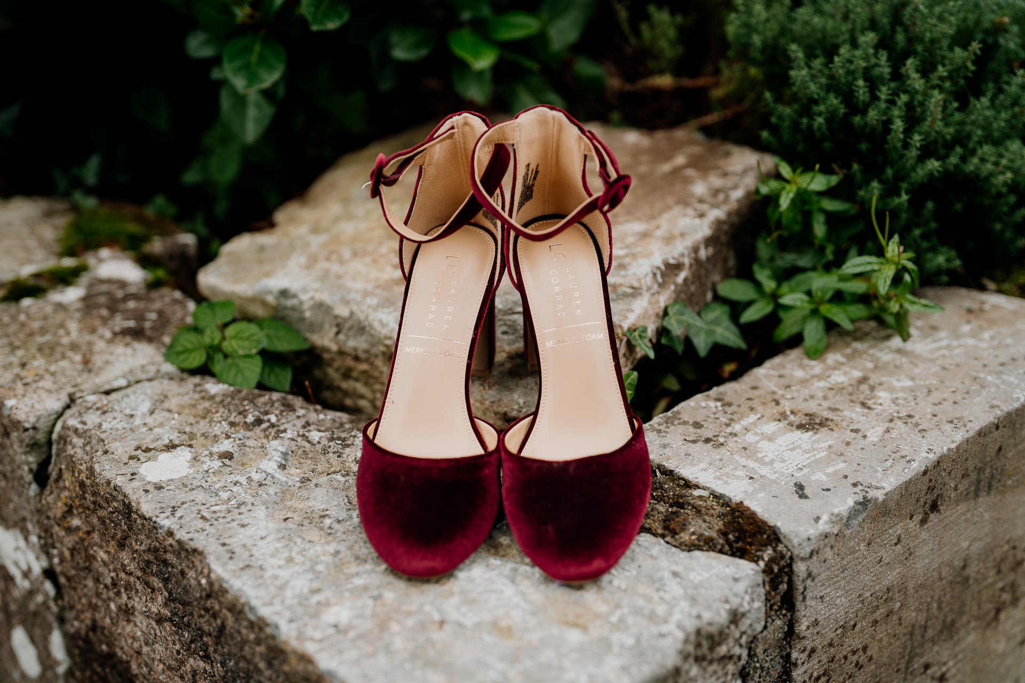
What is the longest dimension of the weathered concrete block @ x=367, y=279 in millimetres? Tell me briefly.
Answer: 425 mm end to end.
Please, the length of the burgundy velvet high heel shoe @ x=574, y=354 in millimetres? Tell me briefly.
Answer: Best guess, 270 mm.
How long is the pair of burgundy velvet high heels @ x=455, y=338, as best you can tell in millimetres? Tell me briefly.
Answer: I'd guess 243 mm.
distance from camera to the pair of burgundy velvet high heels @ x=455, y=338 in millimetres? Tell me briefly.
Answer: About 458 mm.
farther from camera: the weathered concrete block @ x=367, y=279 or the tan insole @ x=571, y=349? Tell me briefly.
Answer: Farther: the weathered concrete block
